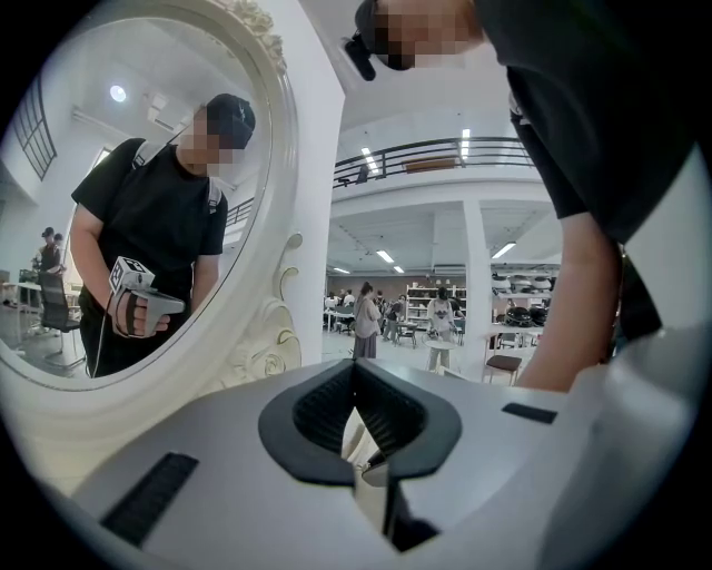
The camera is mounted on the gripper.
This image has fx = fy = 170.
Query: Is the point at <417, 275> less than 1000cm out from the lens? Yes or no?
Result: Yes
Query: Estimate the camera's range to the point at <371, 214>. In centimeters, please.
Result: That's 246cm.
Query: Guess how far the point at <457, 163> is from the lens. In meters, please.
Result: That's 1.96m.
